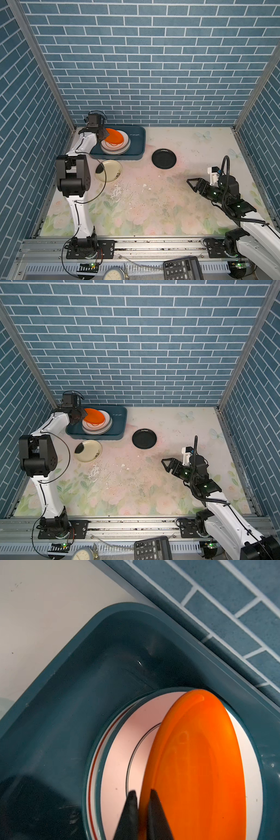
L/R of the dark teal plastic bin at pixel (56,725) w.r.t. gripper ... left
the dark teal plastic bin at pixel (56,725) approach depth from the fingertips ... 3.8 inches
